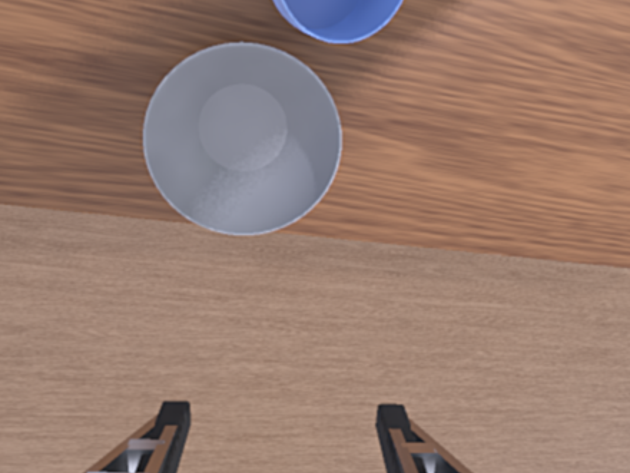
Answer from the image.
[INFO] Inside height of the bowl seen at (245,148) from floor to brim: 0.055 metres
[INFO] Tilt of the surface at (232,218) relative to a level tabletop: 67 degrees
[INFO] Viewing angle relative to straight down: 31 degrees
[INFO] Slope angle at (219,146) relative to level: 0 degrees
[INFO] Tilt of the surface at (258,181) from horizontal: 45 degrees
